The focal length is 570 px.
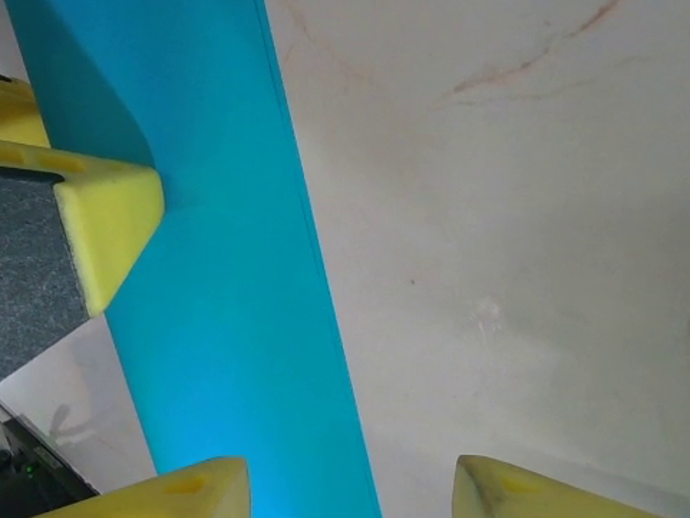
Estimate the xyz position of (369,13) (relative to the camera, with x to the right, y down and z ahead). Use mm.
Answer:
(4, -42, 99)

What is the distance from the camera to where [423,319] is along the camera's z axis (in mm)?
112

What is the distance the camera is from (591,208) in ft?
0.270

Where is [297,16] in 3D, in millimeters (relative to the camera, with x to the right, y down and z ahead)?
(-9, -47, 110)

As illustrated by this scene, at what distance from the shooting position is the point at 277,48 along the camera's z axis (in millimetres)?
117

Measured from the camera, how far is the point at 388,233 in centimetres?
11.1

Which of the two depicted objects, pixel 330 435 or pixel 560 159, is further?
pixel 330 435

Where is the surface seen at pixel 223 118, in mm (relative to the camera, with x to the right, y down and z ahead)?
(-29, -33, 135)

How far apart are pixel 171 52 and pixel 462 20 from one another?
8.0 centimetres

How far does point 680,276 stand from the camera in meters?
0.077

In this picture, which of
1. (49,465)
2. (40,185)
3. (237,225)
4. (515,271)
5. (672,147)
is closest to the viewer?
(672,147)

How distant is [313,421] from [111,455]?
0.663 feet

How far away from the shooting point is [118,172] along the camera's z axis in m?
0.140

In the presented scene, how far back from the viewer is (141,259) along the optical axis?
0.177 metres

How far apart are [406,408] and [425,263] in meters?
0.036

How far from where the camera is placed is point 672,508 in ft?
0.287

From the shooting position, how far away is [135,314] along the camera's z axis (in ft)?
0.622

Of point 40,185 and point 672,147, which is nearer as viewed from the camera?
point 672,147

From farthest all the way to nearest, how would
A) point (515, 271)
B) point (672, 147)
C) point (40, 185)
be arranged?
point (40, 185)
point (515, 271)
point (672, 147)

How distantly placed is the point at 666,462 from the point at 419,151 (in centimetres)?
6.4

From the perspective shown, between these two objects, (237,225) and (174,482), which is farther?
(237,225)

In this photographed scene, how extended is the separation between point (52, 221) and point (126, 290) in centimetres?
6.9

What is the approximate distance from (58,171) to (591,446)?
123 millimetres
